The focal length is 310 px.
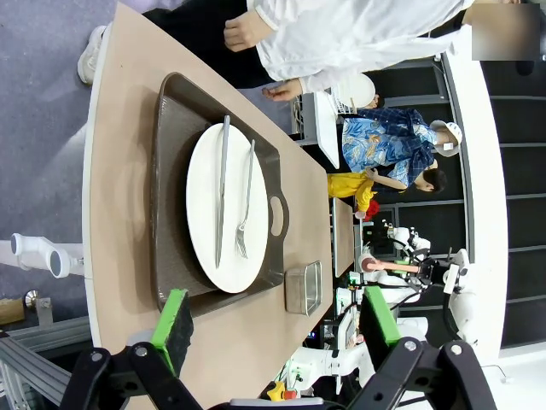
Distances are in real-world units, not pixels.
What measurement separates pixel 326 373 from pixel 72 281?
104.6cm

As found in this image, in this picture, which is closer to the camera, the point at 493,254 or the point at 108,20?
the point at 108,20

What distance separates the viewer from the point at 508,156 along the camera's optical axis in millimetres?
3621

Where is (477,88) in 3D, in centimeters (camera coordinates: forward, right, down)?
(382.7, 320.0, -188.2)

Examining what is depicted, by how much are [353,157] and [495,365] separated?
161.15 inches

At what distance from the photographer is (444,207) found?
4152 millimetres

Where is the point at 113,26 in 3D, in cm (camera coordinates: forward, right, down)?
(26.5, -17.1, -19.9)

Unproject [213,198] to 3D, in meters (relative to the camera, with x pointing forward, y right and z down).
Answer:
(0.424, -0.080, -0.015)

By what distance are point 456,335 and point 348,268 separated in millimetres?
2115

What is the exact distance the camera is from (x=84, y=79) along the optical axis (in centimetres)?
104.5

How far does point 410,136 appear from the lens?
188.0cm

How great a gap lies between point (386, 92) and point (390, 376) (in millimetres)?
5260

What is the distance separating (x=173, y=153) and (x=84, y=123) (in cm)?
100.8

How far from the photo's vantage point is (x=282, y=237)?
662 mm

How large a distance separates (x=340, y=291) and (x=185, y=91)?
2.112 m

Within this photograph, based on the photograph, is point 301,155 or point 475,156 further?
point 475,156

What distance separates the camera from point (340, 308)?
86.97 inches

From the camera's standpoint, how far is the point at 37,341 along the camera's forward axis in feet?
2.102

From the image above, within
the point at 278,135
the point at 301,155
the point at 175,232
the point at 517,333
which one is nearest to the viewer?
the point at 175,232

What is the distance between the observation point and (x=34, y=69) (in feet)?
2.730

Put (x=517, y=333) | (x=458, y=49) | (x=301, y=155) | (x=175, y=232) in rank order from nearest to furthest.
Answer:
1. (x=175, y=232)
2. (x=301, y=155)
3. (x=517, y=333)
4. (x=458, y=49)

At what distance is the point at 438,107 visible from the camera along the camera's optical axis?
425.7cm

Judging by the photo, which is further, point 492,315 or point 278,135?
point 492,315
